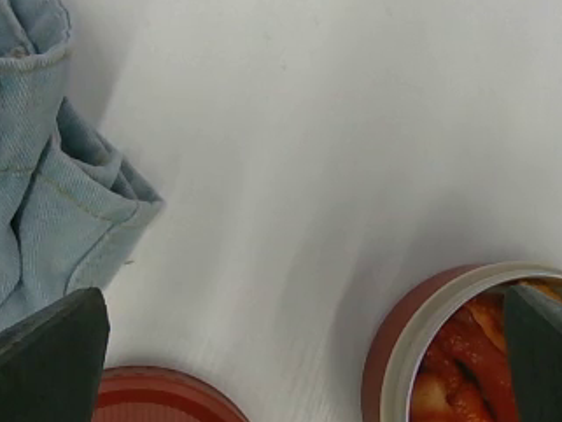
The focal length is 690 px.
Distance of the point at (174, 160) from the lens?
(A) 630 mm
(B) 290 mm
(B)
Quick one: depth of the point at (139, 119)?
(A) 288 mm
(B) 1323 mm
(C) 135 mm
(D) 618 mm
(A)
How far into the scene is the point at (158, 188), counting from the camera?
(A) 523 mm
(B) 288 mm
(B)
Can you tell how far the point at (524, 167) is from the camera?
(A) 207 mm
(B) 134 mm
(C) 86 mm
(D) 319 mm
(D)
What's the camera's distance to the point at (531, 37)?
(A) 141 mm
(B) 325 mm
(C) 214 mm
(B)
